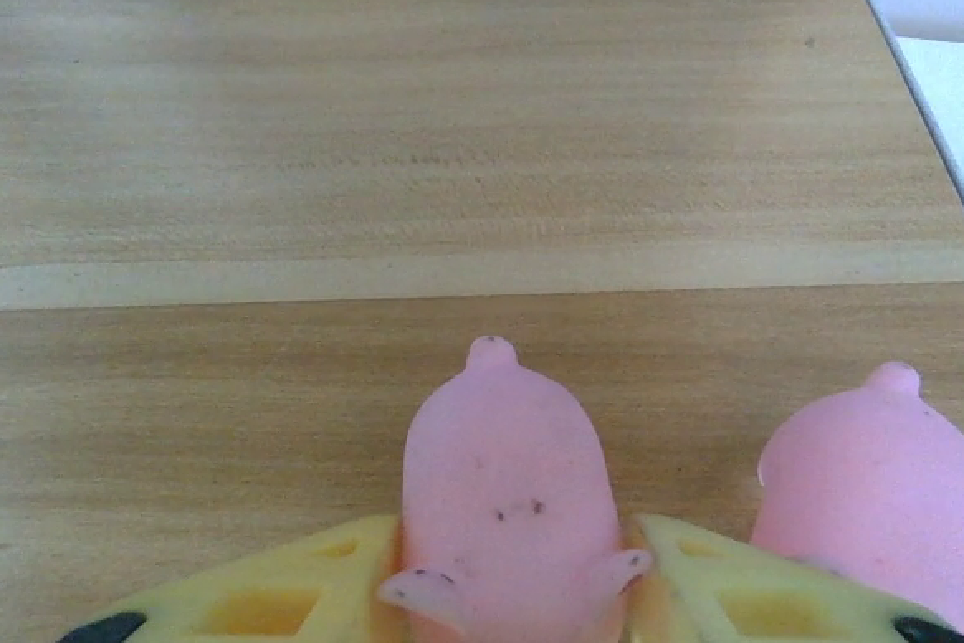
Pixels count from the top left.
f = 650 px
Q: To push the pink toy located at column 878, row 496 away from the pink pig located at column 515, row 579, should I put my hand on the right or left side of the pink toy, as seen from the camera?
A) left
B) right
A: A
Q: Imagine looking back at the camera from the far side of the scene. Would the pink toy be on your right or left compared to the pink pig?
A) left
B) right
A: A
